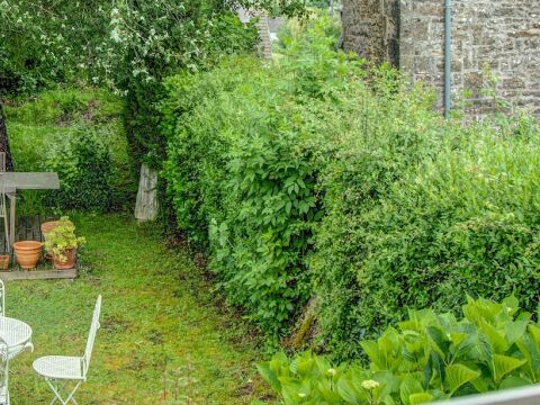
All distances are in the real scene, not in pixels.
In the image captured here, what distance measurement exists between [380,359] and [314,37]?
18.6 feet

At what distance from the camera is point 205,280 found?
523 inches

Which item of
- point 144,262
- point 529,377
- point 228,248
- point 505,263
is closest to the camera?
point 529,377

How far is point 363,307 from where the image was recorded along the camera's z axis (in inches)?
320

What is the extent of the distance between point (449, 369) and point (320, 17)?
6.12 meters

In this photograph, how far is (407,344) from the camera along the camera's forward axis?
557 centimetres

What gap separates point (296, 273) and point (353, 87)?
1.89m

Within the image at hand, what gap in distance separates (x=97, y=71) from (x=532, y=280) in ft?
30.4

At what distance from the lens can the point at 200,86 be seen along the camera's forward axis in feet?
45.8

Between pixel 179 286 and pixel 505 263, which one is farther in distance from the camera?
pixel 179 286

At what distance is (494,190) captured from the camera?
692cm

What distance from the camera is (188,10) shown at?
15072 mm

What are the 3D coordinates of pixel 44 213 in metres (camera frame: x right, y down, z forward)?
(-3.67, 0.19, 16.37)

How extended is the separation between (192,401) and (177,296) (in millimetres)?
3406

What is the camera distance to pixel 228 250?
11.6 meters

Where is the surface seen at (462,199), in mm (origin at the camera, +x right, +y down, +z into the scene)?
(1272, -28, 7094)

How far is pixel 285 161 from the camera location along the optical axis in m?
9.63

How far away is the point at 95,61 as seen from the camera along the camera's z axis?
14241 millimetres

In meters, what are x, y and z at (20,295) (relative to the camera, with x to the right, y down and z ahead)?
(-3.11, 1.17, 12.58)

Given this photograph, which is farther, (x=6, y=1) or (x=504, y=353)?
(x=6, y=1)

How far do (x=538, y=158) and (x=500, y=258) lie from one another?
86cm

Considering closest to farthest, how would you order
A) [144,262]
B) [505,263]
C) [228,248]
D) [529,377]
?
[529,377]
[505,263]
[228,248]
[144,262]
